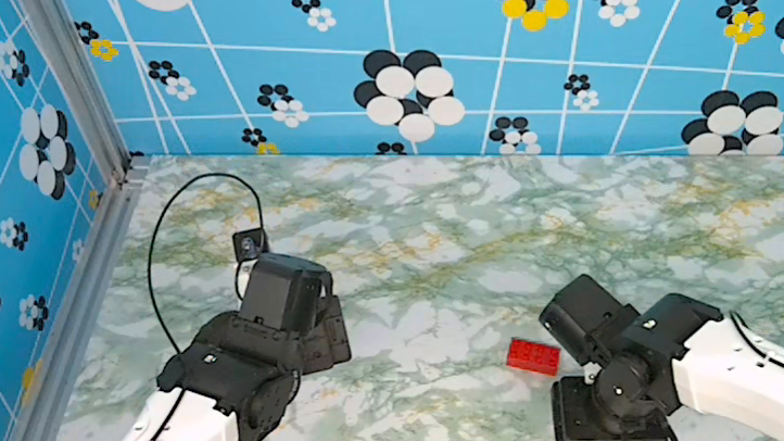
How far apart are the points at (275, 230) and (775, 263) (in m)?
0.704
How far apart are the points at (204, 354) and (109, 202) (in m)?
0.738
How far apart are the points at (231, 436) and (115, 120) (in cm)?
79.9
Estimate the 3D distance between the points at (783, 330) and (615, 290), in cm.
22.0
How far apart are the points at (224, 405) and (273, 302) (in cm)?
10.3
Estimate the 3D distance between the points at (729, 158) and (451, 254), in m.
0.472
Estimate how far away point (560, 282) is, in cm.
109.3
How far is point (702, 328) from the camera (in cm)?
61.3
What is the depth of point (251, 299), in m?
0.642
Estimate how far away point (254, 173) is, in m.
1.221
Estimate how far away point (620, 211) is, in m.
1.174
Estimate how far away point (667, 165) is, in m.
1.229
